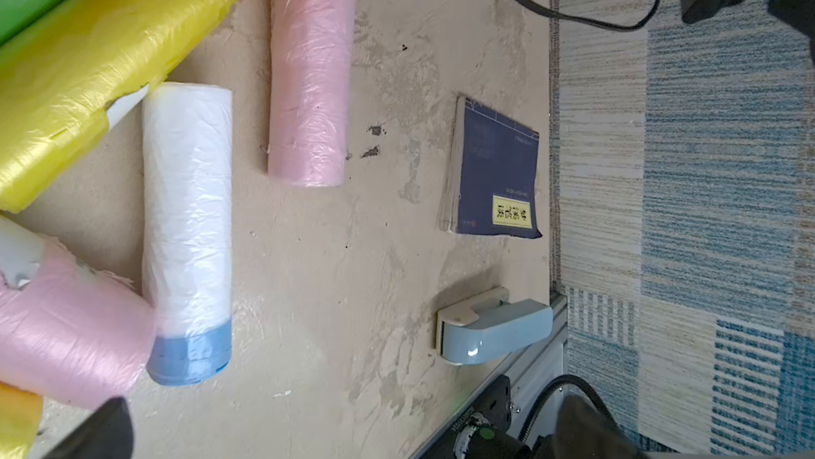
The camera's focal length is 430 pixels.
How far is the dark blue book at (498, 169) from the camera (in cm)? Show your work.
Real size ~ 12.6 cm
Edges: (490, 235), (505, 117)
Size in the image = sqrt((505 - 490)**2 + (235 - 117)**2) = 119 px
Distance = focal length * real size / size in the image = 430 * 12.6 / 119 = 45.5 cm
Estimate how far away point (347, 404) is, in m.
0.36
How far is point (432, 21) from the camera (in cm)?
39.9
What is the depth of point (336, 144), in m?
0.27
